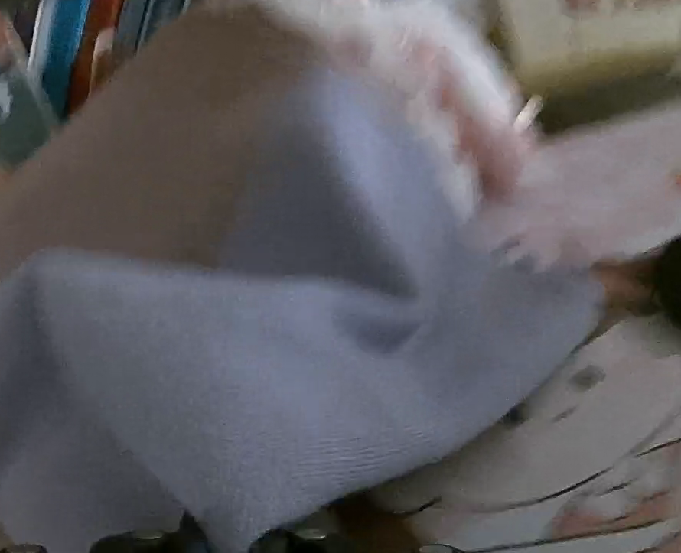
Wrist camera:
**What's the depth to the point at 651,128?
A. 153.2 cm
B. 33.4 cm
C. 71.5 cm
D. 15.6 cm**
B.

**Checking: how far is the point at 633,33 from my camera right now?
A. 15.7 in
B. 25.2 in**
A.

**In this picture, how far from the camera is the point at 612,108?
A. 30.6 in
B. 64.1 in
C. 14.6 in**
C.

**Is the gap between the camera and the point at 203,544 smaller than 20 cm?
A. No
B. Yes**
B.

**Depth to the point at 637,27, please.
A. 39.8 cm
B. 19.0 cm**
A.

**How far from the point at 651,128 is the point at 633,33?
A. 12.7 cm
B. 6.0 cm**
A.

